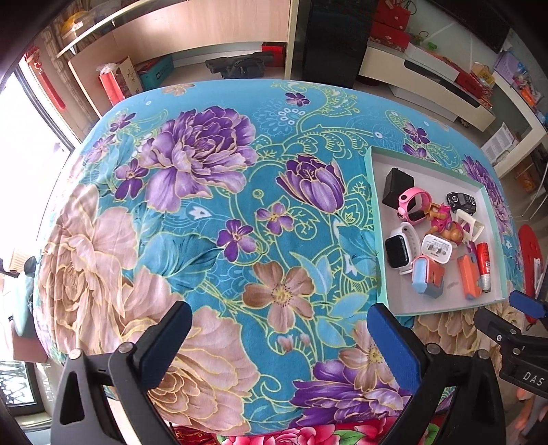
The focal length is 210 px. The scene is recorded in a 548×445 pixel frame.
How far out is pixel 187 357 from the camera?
0.188 m

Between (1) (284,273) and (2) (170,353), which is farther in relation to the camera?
(1) (284,273)

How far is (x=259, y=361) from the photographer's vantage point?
19.1 centimetres

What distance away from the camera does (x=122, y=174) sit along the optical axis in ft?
0.823

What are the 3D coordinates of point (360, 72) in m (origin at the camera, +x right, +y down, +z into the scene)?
(0.505, -1.029, 0.900)

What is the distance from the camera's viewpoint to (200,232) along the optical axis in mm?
234

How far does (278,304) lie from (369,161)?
0.217 meters

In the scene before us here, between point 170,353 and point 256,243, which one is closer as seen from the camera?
point 170,353

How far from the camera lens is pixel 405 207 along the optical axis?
222mm

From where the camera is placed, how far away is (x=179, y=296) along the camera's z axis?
20.9 centimetres

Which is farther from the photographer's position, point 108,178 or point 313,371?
point 108,178

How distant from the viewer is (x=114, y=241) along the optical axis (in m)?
0.223

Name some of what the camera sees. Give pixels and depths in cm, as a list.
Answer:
- round table (206, 205): 24.7 cm

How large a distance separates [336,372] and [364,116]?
39.9 centimetres

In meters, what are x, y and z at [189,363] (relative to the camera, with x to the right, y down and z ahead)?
(-0.096, 0.132, 0.187)

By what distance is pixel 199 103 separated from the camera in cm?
31.1

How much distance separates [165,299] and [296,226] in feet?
0.567

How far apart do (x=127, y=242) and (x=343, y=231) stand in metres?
0.276
